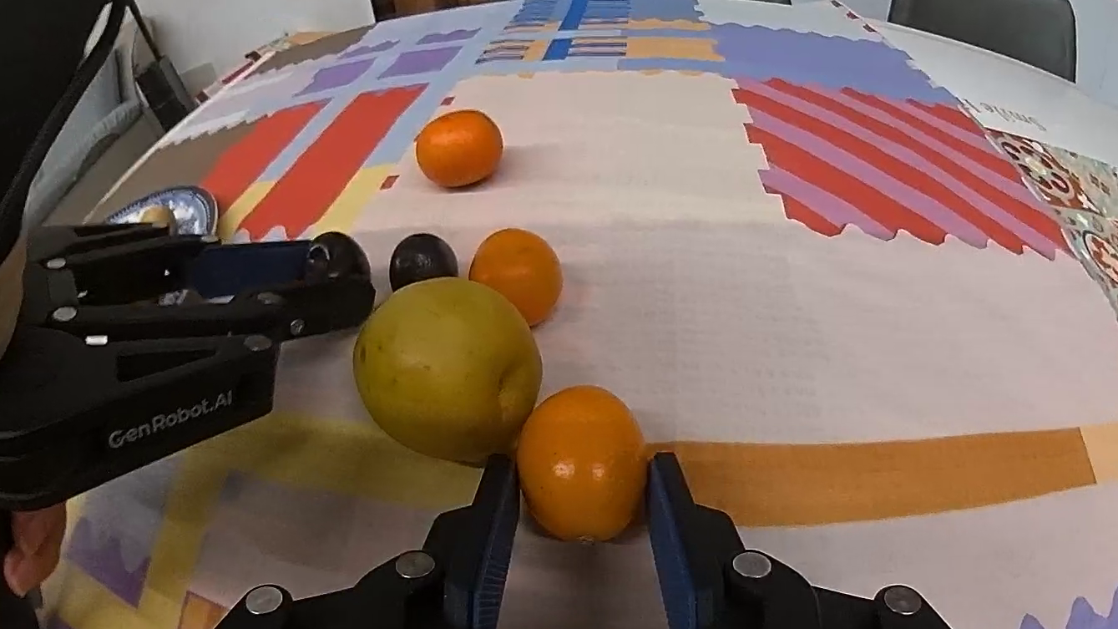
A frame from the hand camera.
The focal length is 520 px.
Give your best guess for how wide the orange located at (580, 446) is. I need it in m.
~0.029 meters.
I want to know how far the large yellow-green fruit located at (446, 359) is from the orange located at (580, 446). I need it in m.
~0.036 meters.
